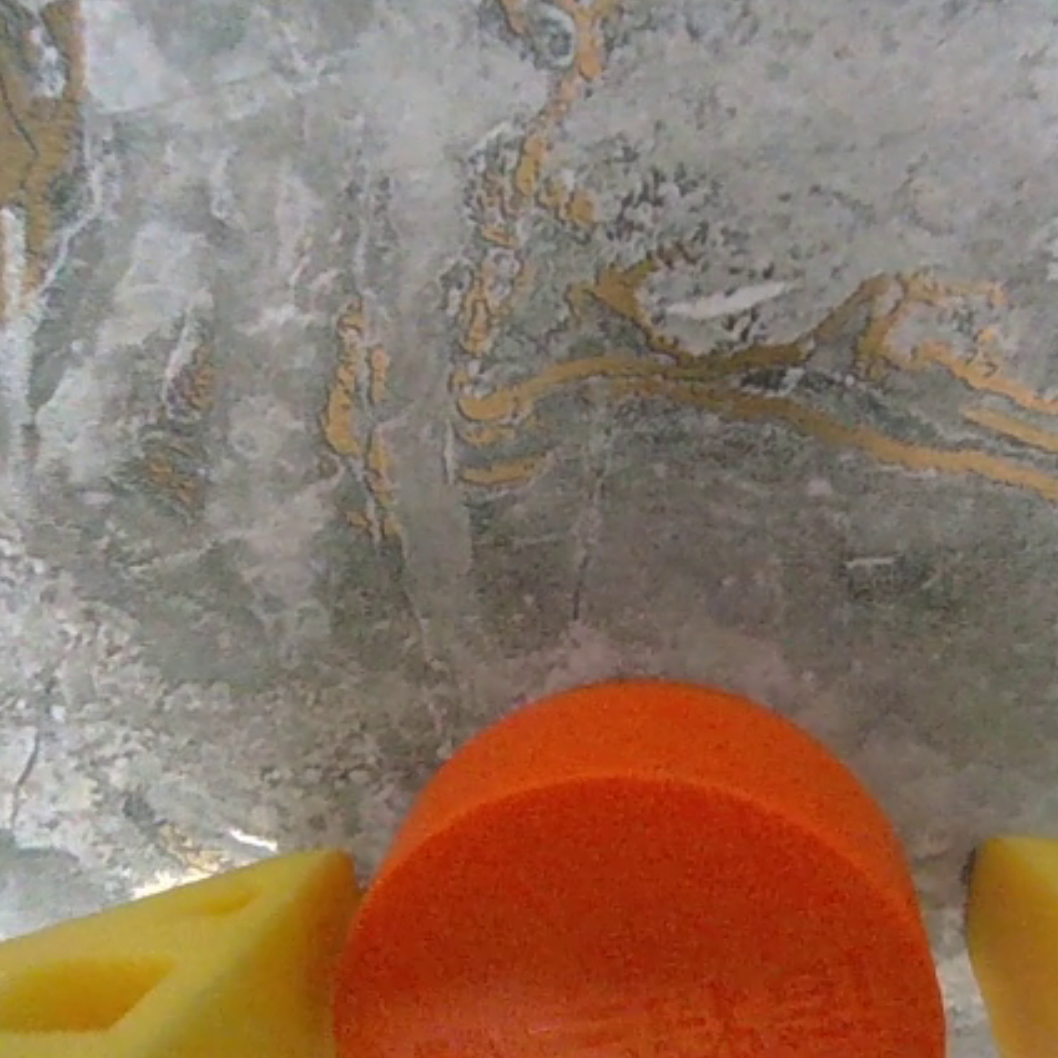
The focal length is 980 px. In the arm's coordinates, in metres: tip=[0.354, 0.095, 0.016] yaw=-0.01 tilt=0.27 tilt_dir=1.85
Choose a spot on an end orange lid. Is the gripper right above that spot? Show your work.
End orange lid: at (640, 907)
Spot straight below the gripper: (668, 889)
Error right in the image ≈ -0.001 m
Error up in the image ≈ 0.009 m
Image right, in the arm's axes = (cos(yaw), sin(yaw)) = (cos(-0.01), sin(-0.01)) = (1.000, -0.010)
Image up, in the arm's axes = (-sin(yaw), cos(yaw)) = (0.010, 1.000)
Move = error right × image right + error up × image up = -0.001 × (1.000, -0.010) + 0.009 × (0.010, 1.000) = (-0.001, 0.009) m
Goal = tip + move = (0.354, 0.095) + (-0.001, 0.009) = (0.353, 0.104) m
Distance to move = √((-0.001)² + 0.009²) = 0.009 m
Lined up (within 0.02 m)? 0.009 < 0.02, so yes
